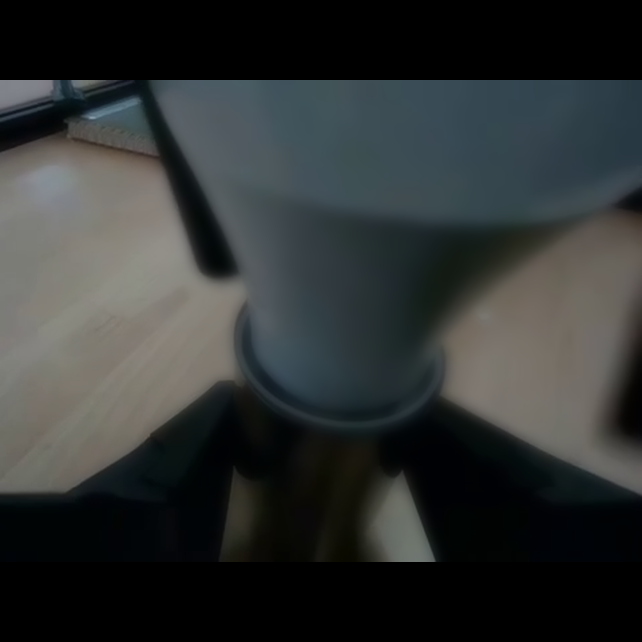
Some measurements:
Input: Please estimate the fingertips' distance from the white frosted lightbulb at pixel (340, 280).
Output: 6.5cm.
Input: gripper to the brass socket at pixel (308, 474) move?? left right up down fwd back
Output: Left: 0.4cm, down: 0.1cm and back: 2.7cm.
